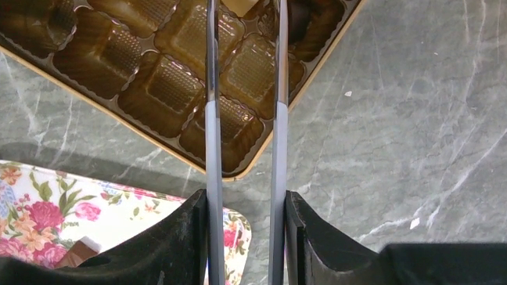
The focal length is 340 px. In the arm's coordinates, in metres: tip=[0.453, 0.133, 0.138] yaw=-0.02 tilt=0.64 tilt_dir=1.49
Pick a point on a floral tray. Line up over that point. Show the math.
Floral tray: at (37, 207)
Where the gripper would land: (248, 158)
Error right in the image ≈ -0.168 m
Error up in the image ≈ -0.050 m
Image right, in the arm's axes = (cos(yaw), sin(yaw)) = (cos(-0.02), sin(-0.02)) = (1.000, -0.020)
Image up, in the arm's axes = (-sin(yaw), cos(yaw)) = (0.020, 1.000)
Move = error right × image right + error up × image up = -0.168 × (1.000, -0.020) + (-0.050) × (0.020, 1.000) = (-0.169, -0.047) m
Target = tip + move = (0.453, 0.133) + (-0.169, -0.047) = (0.284, 0.086) m
Distance to move = √((-0.169)² + (-0.047)²) = 0.175 m
Already lined up (within 0.02 m)? 0.175 ≥ 0.02, so no
